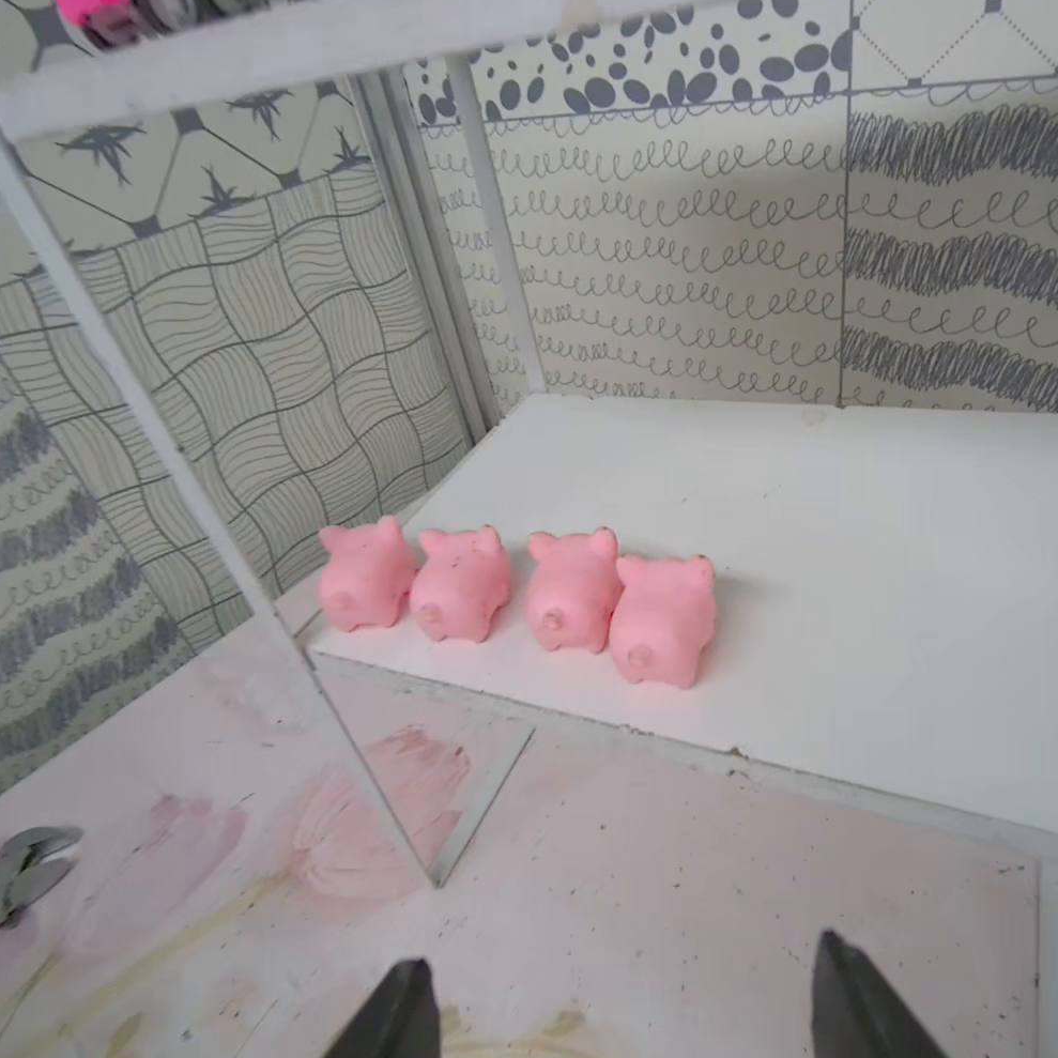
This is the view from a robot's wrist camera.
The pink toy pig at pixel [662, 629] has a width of 0.032 meters.
